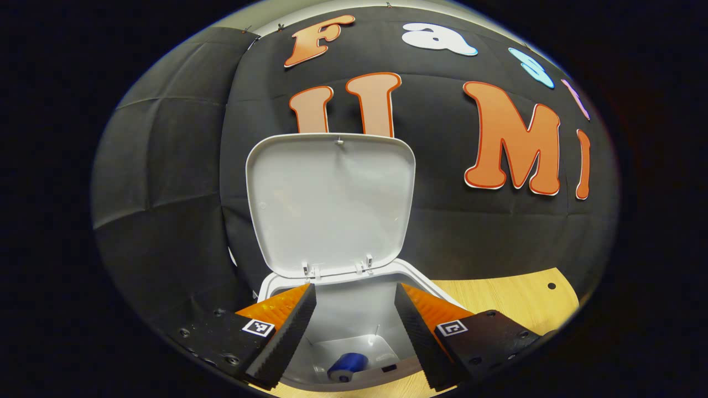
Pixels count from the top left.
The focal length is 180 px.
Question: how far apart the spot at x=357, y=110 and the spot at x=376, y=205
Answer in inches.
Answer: approx. 12.6 in

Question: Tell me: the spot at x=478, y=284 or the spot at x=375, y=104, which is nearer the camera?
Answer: the spot at x=375, y=104

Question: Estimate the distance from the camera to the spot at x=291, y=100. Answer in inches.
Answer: approx. 17.9 in

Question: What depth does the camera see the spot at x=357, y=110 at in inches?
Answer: approx. 15.9 in

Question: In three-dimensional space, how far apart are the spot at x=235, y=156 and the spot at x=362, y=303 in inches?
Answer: approx. 25.3 in

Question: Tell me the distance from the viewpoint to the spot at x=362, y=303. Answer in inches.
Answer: approx. 11.1 in

